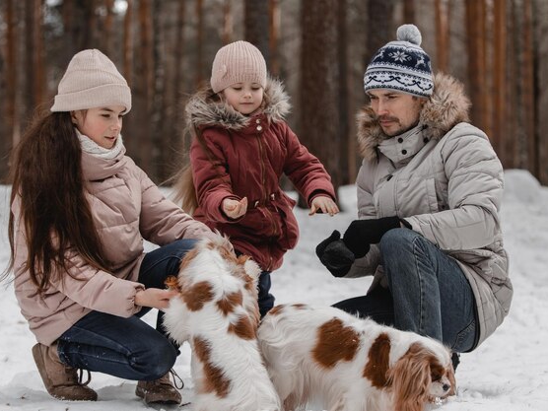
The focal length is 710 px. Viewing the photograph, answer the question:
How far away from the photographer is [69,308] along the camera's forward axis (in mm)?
3305

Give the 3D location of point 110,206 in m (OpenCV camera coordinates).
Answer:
(-0.78, 0.00, 3.40)

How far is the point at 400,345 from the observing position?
9.23 ft

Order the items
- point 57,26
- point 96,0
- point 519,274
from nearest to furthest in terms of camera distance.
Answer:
point 519,274 → point 96,0 → point 57,26

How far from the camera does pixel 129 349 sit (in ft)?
10.6

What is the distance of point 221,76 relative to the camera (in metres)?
3.96

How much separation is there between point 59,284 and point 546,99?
35687 millimetres

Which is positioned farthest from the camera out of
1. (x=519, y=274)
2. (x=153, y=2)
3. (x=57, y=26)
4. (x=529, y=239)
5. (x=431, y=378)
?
(x=57, y=26)

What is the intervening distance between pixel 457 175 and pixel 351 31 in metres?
20.8

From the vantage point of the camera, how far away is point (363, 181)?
397 centimetres

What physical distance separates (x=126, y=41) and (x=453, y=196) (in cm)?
1721

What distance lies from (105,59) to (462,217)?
1.89m

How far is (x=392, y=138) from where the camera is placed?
3.75 metres

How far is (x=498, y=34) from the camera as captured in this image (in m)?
18.9

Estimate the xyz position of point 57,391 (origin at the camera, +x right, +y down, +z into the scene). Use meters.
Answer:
(-1.03, 0.88, 3.38)

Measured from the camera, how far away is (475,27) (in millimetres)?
15988

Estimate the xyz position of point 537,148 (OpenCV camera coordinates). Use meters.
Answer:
(8.04, -1.74, 21.45)

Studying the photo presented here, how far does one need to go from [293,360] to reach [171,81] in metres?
25.8

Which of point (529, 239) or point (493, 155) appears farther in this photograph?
point (529, 239)

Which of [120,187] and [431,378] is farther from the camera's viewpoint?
[120,187]

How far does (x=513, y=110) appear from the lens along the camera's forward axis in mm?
24986

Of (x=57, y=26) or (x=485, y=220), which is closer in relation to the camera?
(x=485, y=220)

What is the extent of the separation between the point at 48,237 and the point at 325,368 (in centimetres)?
138
